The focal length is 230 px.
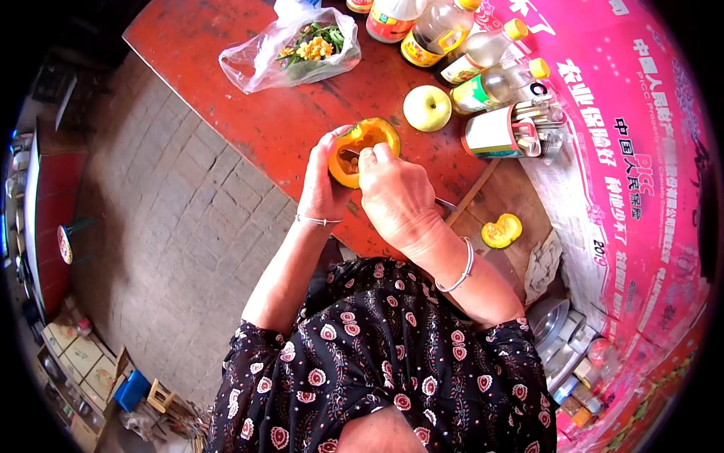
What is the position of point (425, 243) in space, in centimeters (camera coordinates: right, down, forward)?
(6.3, 1.8, 22.3)

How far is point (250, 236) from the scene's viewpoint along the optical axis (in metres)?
1.184

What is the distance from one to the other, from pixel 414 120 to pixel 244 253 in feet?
3.823

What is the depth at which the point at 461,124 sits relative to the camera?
1.458 ft

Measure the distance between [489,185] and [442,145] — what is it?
16.2cm

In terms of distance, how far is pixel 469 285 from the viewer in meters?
0.237

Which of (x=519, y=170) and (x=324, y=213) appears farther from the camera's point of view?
(x=519, y=170)

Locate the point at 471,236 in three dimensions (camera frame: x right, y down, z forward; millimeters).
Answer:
(264, 28, 514)

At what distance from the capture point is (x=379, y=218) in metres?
0.223

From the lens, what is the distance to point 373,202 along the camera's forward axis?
0.721 feet

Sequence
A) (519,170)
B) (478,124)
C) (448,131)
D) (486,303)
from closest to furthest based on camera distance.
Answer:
(486,303), (478,124), (448,131), (519,170)

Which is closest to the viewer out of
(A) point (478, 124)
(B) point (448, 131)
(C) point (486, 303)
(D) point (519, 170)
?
(C) point (486, 303)

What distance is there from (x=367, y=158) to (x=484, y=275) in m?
0.186

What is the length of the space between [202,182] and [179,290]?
73.3 cm

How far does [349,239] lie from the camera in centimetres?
45.2

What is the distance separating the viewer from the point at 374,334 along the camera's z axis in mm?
232

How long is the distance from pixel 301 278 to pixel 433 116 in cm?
33.4

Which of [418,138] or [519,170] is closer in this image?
[418,138]

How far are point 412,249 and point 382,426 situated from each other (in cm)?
16.8

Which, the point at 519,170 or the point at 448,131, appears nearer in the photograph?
the point at 448,131

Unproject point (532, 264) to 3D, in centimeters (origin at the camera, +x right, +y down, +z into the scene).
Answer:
(51.7, 12.0, 56.0)

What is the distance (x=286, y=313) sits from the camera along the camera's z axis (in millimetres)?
289

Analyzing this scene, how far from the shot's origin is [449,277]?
23.6 cm
